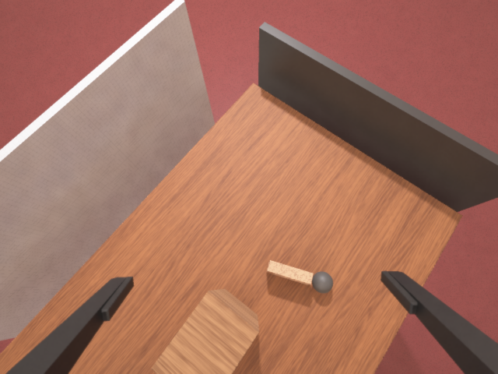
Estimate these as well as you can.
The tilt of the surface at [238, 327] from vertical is 90 deg.
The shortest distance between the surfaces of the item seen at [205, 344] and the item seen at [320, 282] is 11.8 cm.
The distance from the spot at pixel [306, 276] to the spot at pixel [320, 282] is 3.1 cm.
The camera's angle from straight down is 19 deg.
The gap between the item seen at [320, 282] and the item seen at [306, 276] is 0.5 cm.
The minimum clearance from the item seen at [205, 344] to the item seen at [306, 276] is 7.4 cm.
